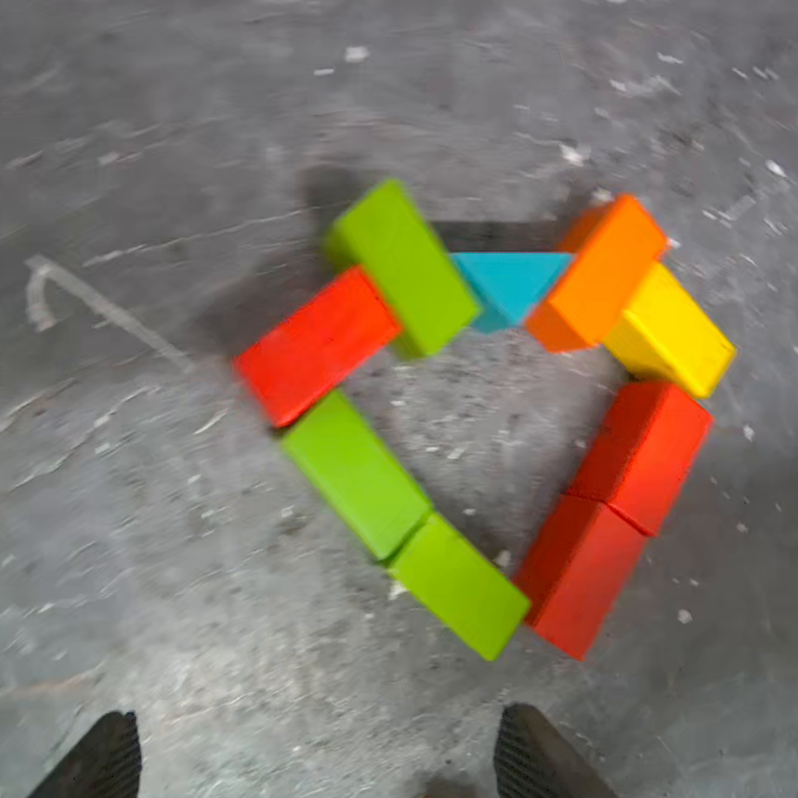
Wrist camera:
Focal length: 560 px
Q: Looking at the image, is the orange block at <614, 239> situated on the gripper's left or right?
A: Right
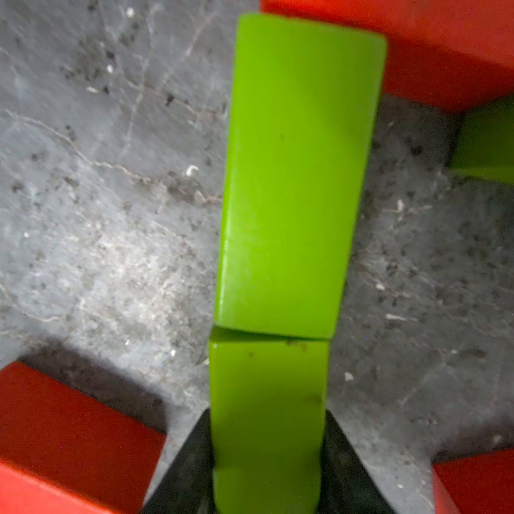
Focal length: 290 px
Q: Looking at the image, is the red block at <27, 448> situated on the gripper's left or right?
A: Left
